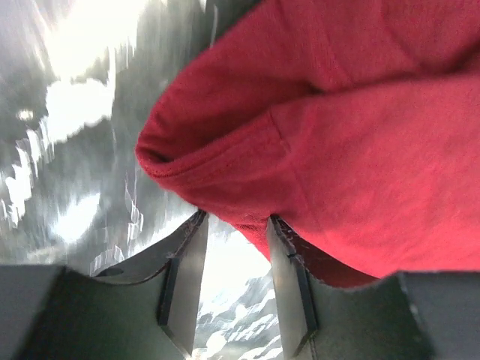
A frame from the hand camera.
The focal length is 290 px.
How far forward must the end effector still travel before its fingertips draw level with the maroon cloth at x=327, y=116? (Unit: inches)
0.5

State the lateral offset of the maroon cloth at x=327, y=116 with respect to the gripper tips. (Unit: inches)
1.4 right

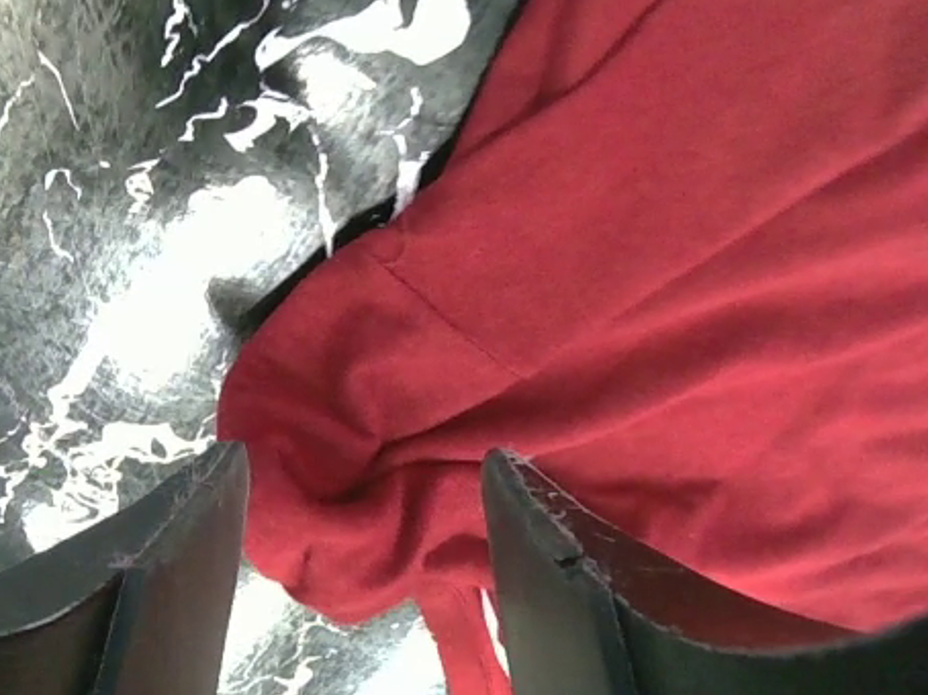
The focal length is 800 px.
How far forward must the end effector still travel before its fingertips draw level with the maroon cloth at x=706, y=272? (Unit: inches)
3.4

State the lateral offset of the maroon cloth at x=706, y=272 with respect to the gripper tips. (Unit: inches)
3.8 right

